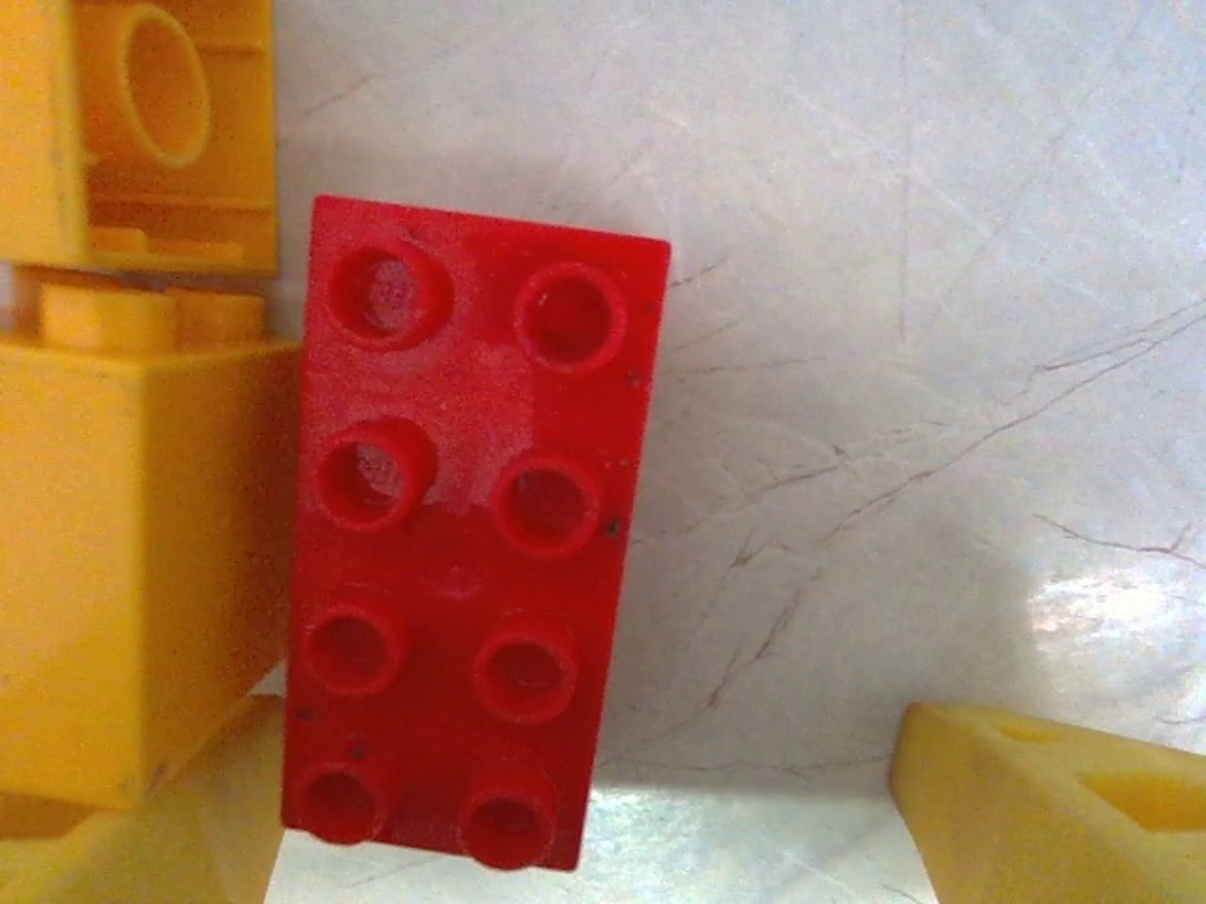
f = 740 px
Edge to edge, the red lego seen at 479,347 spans 3 cm.
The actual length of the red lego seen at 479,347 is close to 6 cm.
